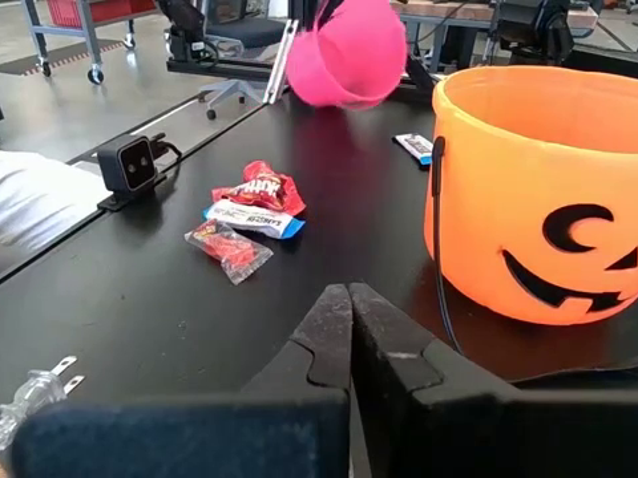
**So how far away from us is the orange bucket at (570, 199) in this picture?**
22.7 centimeters

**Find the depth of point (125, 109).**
312.4 centimeters

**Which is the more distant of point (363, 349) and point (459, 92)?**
point (459, 92)

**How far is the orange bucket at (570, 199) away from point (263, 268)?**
20.8 centimeters

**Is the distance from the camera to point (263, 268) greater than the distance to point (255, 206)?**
no

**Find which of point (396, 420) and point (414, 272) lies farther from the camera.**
point (414, 272)

